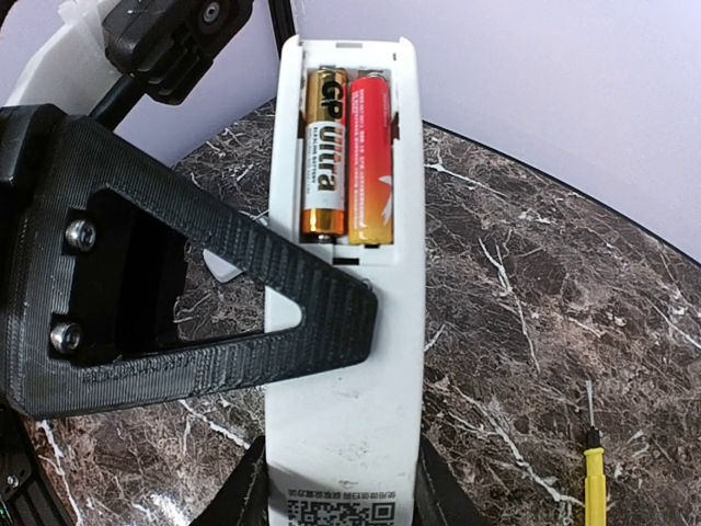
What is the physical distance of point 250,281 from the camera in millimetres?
407

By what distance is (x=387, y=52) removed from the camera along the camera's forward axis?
0.088 m

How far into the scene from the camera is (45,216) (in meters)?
0.059

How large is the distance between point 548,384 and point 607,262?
18.8 centimetres

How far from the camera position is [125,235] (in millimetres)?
77

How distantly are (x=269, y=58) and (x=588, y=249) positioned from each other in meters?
0.647

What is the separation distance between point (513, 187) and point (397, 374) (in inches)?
18.10

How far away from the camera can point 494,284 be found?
37.9 cm

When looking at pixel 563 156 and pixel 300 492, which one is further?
pixel 563 156

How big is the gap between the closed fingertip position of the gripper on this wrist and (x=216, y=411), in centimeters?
27.1

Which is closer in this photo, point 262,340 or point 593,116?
point 262,340

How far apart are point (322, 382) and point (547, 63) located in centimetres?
50.6

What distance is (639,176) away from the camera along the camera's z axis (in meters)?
0.393

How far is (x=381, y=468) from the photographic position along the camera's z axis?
76 mm

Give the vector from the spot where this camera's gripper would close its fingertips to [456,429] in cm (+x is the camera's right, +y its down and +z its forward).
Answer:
(10.1, 9.2, 20.2)

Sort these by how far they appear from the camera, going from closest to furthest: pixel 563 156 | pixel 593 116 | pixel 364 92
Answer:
1. pixel 364 92
2. pixel 593 116
3. pixel 563 156

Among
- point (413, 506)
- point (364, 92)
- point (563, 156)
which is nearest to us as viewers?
point (413, 506)

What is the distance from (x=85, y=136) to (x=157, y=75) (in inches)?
1.73

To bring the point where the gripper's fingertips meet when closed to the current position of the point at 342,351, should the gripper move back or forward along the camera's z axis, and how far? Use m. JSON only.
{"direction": "back", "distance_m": 0.018}

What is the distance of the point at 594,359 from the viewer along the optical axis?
31.3 cm

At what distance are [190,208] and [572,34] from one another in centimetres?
49.7

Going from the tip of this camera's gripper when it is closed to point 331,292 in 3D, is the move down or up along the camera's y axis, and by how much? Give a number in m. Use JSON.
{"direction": "up", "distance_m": 0.046}

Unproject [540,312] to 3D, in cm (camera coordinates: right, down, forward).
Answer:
(21.0, 5.1, 35.3)

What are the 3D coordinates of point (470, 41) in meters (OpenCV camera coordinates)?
(0.184, -0.313, 0.443)

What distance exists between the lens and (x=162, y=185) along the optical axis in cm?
6.7

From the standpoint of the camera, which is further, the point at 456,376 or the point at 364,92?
the point at 456,376

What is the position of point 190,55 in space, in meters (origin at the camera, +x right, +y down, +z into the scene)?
(-0.049, -0.068, 0.102)
